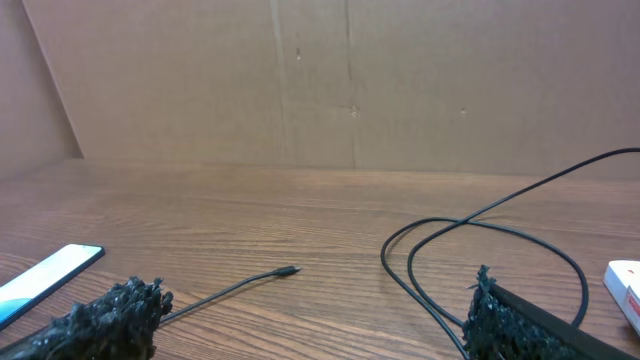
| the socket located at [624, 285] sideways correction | right: 27.8 centimeters |
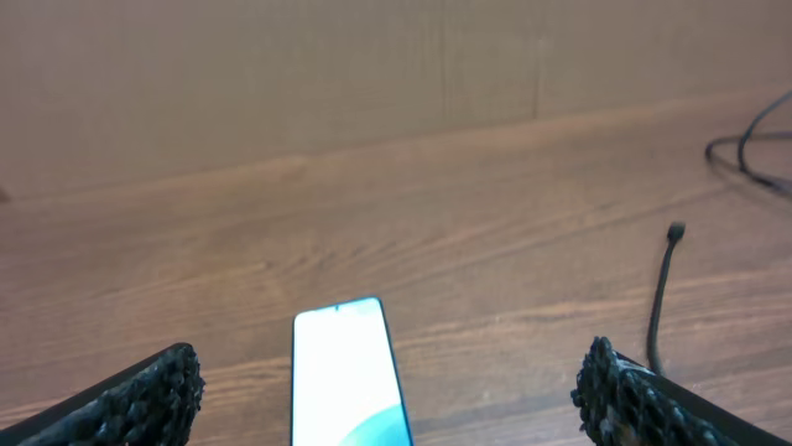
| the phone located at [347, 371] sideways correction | left: 3.5 centimeters |
